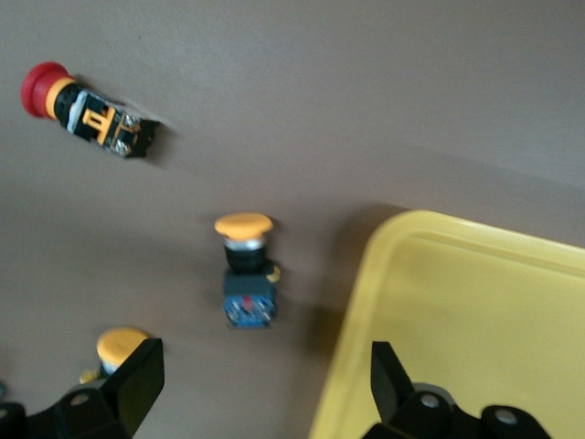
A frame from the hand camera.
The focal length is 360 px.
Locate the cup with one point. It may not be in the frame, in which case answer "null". null
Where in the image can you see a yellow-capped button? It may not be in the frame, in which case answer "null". (245, 265)
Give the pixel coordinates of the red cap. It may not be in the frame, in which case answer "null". (40, 89)
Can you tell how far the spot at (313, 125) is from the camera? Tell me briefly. The range from the camera to the spot at (313, 125) is 249 millimeters.
